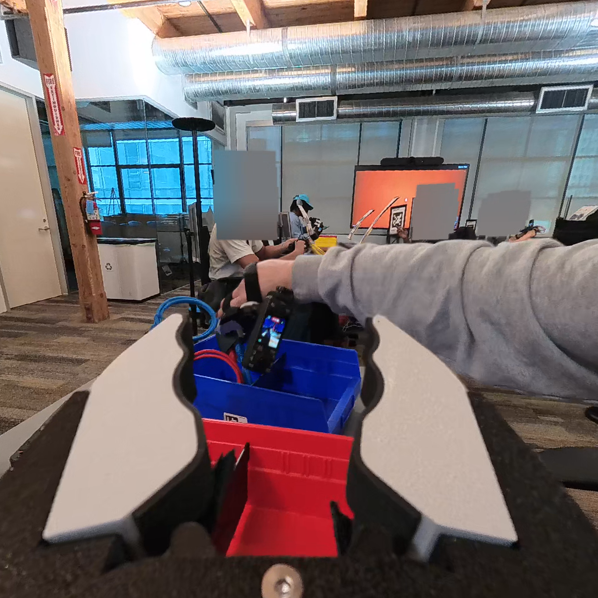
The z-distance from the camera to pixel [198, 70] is 475.0 cm.
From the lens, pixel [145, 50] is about 450.9 cm away.
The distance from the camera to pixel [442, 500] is 6.2 cm.
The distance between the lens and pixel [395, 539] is 6.4 cm.
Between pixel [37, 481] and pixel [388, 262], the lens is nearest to pixel [37, 481].
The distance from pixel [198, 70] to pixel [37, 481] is 562.3 cm.
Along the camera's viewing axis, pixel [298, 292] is 52.9 cm out.
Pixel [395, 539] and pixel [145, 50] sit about 565.7 cm from each other.
